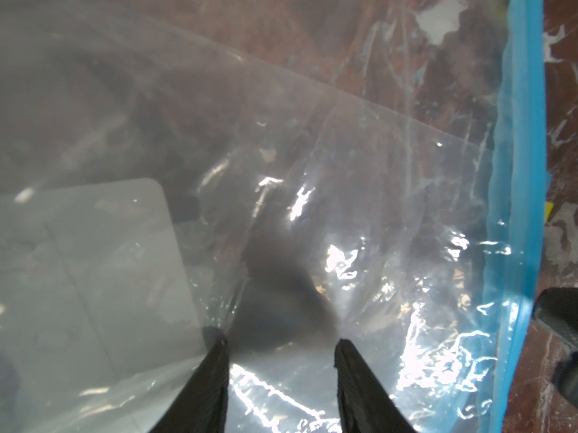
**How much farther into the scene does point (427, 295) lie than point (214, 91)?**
Roughly 4.1 cm.

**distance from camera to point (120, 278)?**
Depth: 8.0 cm.

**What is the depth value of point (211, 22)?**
The camera is 7.1 cm from point (211, 22).

